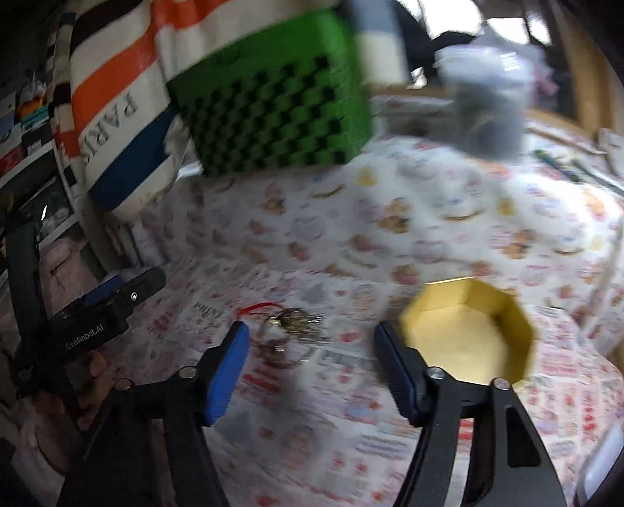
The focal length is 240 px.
> What distance separates the surface at <352, 307> from the camera in centimeters?
24.3 centimetres
> From where this photo was taken, how far away is the surface at <183, 279> in centimeters?
33.6 centimetres
> Tell me whether the surface at <347, 411> is closer to the camera than the surface at <290, 344>.
yes
> How far back from the lens is the surface at <220, 223> in centimeters?
31.6 centimetres
